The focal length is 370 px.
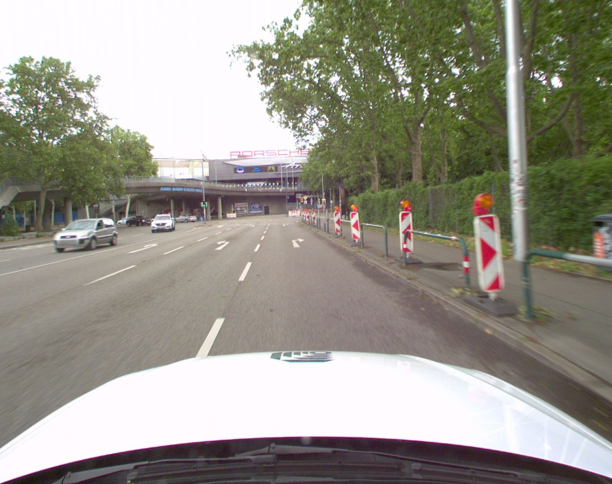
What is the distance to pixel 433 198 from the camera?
56.3 ft

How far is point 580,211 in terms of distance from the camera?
852 cm

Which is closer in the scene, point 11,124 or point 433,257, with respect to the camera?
point 433,257

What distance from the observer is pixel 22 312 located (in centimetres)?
609

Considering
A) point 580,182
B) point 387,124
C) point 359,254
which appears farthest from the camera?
point 387,124

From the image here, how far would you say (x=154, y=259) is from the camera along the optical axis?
12.6 metres

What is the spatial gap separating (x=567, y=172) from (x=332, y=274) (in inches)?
231

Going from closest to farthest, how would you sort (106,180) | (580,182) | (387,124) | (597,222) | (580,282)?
(580,282) < (597,222) < (580,182) < (387,124) < (106,180)

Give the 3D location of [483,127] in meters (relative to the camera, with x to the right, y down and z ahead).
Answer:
(6.42, -4.13, 13.47)

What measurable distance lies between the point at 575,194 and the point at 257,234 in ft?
61.6

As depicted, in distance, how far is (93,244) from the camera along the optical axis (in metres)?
18.2

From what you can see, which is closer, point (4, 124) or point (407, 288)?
point (407, 288)

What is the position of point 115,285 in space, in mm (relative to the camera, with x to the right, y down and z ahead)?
(-4205, 923, 8220)

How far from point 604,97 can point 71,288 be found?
15.4 meters

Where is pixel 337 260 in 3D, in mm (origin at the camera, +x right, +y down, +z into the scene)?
(894, 523, 11173)

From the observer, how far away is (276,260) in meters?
11.5

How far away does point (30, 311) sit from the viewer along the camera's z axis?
617cm

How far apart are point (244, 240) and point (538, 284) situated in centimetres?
1543

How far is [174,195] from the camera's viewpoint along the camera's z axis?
73.0m

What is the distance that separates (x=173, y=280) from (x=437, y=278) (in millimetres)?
5713

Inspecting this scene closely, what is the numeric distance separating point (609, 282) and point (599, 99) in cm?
830

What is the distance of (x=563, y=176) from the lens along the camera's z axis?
29.0ft
